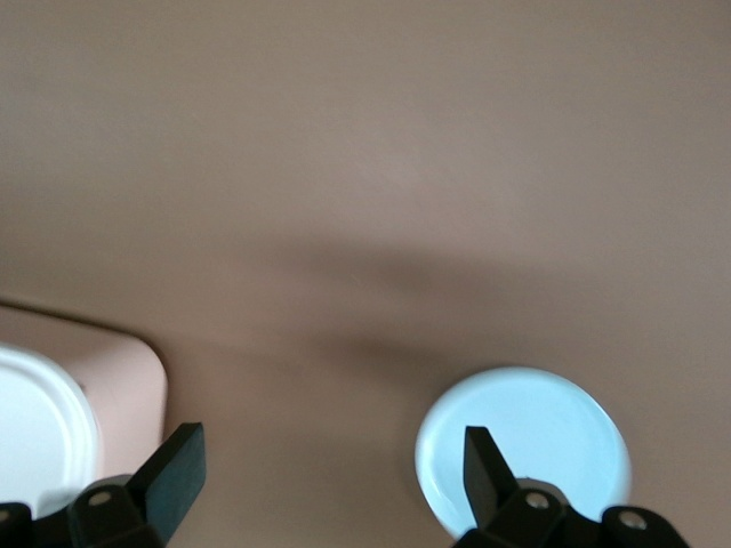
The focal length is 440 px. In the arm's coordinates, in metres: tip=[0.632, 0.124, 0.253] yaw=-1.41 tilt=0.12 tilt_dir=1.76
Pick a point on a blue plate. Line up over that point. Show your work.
Blue plate: at (560, 427)
Spot straight below the gripper: (387, 307)
Offset right in the image ~ 0.159 m
Offset up in the image ~ -0.110 m
Image right, in the arm's axes = (cos(yaw), sin(yaw)) = (cos(-1.41), sin(-1.41)) = (0.160, -0.987)
Image up, in the arm's axes = (-sin(yaw), cos(yaw)) = (0.987, 0.160)
Move = offset right * image right + offset up * image up = 0.159 * (0.160, -0.987) + (-0.110) * (0.987, 0.160) = (-0.083, -0.175) m
New position = tip + move = (0.632, 0.124) + (-0.083, -0.175) = (0.549, -0.051) m
Distance to move = sqrt((-0.083)**2 + (-0.175)**2) = 0.194 m
Lined up to begin with (within 0.02 m)? 0.194 >= 0.02, so no
